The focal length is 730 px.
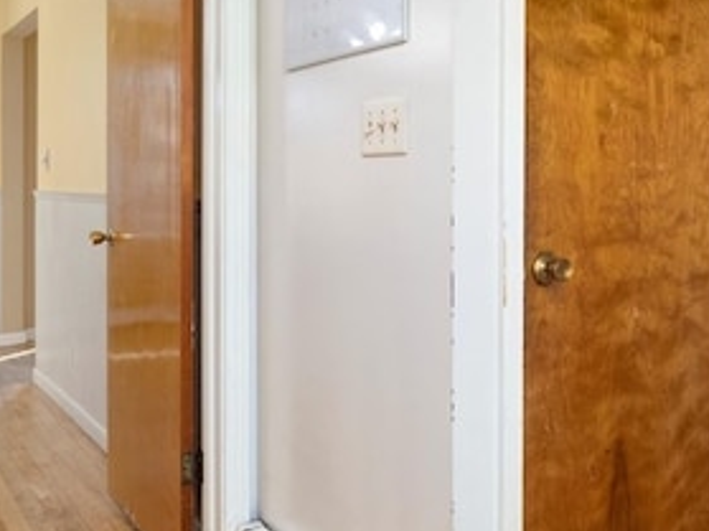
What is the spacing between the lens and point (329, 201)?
5.34ft

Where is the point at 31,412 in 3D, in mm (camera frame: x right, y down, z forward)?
(-1399, 643, 3759)

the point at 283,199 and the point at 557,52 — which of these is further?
the point at 283,199

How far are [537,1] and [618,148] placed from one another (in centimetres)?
38

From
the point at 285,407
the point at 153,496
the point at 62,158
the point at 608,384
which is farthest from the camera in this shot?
the point at 62,158

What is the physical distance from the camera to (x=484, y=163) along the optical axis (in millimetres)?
1305

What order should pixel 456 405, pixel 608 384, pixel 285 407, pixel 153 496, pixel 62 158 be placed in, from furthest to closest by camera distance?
pixel 62 158
pixel 153 496
pixel 285 407
pixel 608 384
pixel 456 405

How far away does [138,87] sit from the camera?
90.0 inches

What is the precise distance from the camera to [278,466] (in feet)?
6.25

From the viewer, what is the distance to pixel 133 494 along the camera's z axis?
2.48m

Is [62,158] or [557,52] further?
[62,158]

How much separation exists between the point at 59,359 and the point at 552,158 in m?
2.92

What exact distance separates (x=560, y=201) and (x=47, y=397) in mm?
3201

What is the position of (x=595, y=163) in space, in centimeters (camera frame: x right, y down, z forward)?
(52, -22, 149)

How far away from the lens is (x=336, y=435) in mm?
1654

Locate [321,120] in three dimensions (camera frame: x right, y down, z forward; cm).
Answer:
(-6, -32, 164)

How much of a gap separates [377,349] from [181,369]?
746 mm

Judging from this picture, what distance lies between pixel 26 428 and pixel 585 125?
2.94 m

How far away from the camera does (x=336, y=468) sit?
65.4 inches

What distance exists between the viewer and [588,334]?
1516 millimetres

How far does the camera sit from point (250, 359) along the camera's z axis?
197 centimetres

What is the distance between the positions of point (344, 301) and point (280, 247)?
313mm

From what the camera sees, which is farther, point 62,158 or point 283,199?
point 62,158
